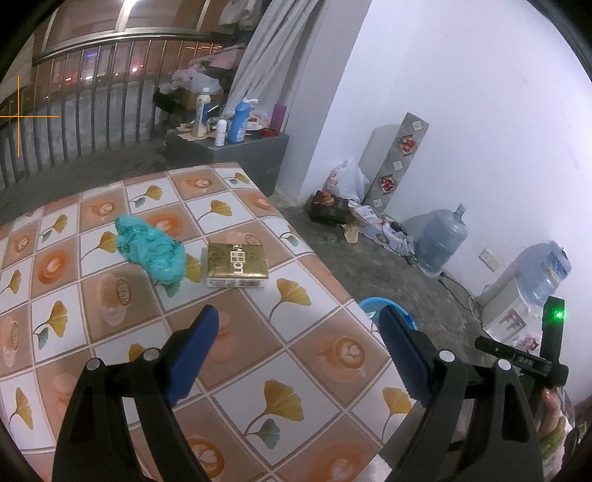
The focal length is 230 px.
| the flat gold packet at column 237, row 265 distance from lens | 25 centimetres |
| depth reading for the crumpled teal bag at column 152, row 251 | 21 centimetres |
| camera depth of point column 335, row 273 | 102 centimetres |
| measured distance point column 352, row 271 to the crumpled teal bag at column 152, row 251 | 96 centimetres |
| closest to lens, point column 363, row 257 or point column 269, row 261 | point column 269, row 261 |
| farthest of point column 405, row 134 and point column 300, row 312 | point column 405, row 134 |
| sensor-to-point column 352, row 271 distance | 106 centimetres |
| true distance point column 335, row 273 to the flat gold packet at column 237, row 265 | 81 centimetres |
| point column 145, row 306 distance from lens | 21 centimetres |
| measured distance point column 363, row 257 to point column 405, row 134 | 77 centimetres |
